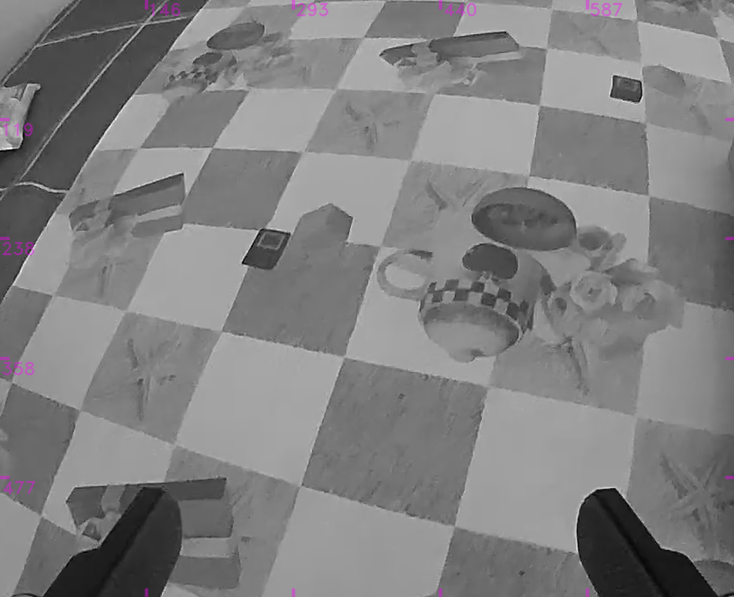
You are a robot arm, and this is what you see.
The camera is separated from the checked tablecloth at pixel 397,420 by 23.1 centimetres.
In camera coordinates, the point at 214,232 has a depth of 30.7 centimetres.
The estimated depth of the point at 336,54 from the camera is 37.7 centimetres.
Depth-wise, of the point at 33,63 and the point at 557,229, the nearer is the point at 557,229.
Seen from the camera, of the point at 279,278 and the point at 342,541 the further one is the point at 279,278.
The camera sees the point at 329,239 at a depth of 28.8 centimetres.
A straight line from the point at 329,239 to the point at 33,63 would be 50.0 centimetres long.
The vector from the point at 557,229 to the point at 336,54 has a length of 21.5 centimetres.
